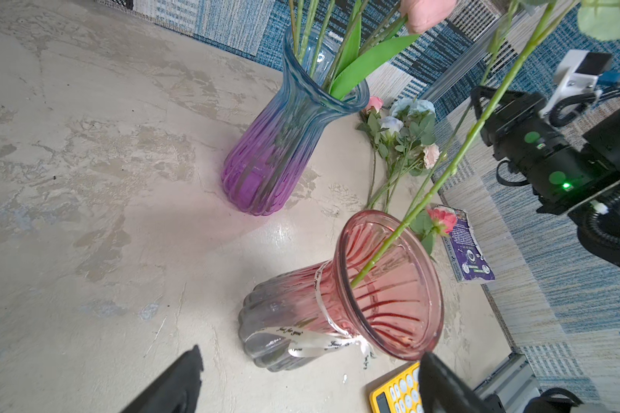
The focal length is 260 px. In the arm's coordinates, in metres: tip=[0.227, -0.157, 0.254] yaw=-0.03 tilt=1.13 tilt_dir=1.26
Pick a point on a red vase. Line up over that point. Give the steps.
Red vase: at (389, 313)
Where the gripper would land: (189, 392)
Gap right in the picture ≈ 0.111 m
Gap up in the picture ≈ 0.046 m
Picture right, in the arm's axes = (cos(yaw), sin(yaw)) = (cos(-0.03), sin(-0.03)) = (1.000, -0.030)
Picture up, in the arm's axes = (-sin(yaw), cos(yaw)) = (0.030, 1.000)
Move = gap right * picture right + gap up * picture up = 0.111 * (1.000, -0.030) + 0.046 * (0.030, 1.000) = (0.112, 0.043) m
New position = tip + move = (0.227, -0.157) + (0.112, 0.043) = (0.339, -0.114) m
Distance to move = sqrt(0.112^2 + 0.043^2) = 0.120 m
Lined up already (within 0.02 m)? 0.120 >= 0.02, so no
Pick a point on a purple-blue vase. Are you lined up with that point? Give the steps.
Purple-blue vase: at (265, 164)
Where the gripper would land: (189, 392)
Gap right in the picture ≈ 0.017 m
Gap up in the picture ≈ 0.222 m
Picture right, in the arm's axes = (cos(yaw), sin(yaw)) = (cos(-0.03), sin(-0.03)) = (1.000, -0.030)
Picture up, in the arm's axes = (-sin(yaw), cos(yaw)) = (0.030, 1.000)
Move = gap right * picture right + gap up * picture up = 0.017 * (1.000, -0.030) + 0.222 * (0.030, 1.000) = (0.024, 0.221) m
New position = tip + move = (0.227, -0.157) + (0.024, 0.221) = (0.251, 0.064) m
Distance to move = sqrt(0.024^2 + 0.221^2) = 0.222 m
Lined up (within 0.02 m)? 0.222 >= 0.02, so no
